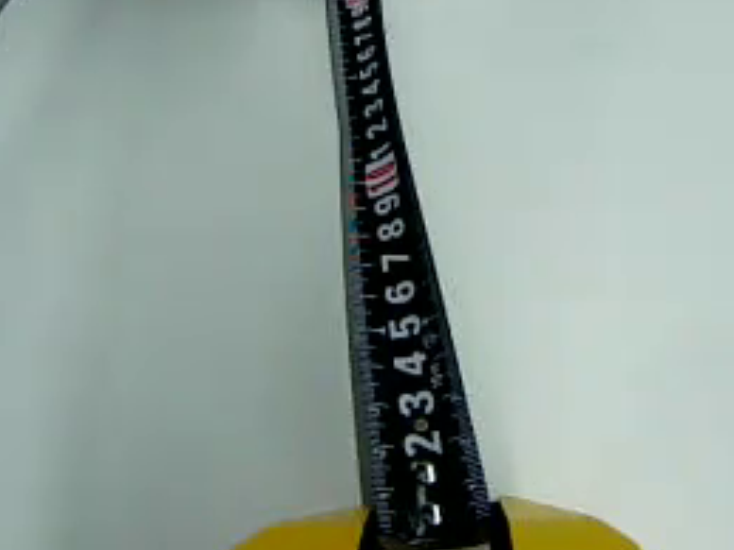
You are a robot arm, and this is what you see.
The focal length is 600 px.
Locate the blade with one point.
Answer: (389, 267)
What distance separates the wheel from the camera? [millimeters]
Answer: I can't find the wheel in this picture.
